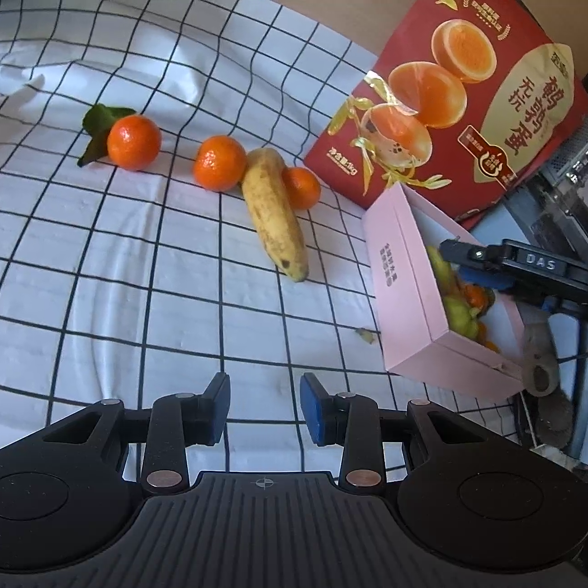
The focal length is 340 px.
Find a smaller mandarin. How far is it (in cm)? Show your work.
Location: (303, 188)
Opposite edges: (297, 166), (309, 209)
Size in pixels = √((309 - 297)² + (209 - 166)²) = 45 px
True size ≈ 4.1 cm
Distance = focal length × true size / size in pixels = 340 × 4.1 / 45 = 31.0 cm
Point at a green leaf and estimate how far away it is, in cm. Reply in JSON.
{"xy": [97, 137], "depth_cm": 23.1}
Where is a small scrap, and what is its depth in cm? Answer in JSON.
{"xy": [367, 335], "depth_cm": 26.6}
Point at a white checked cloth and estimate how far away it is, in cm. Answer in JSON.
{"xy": [36, 281], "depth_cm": 16.8}
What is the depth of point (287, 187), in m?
0.293
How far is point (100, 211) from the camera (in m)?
0.216
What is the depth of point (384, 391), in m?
0.248
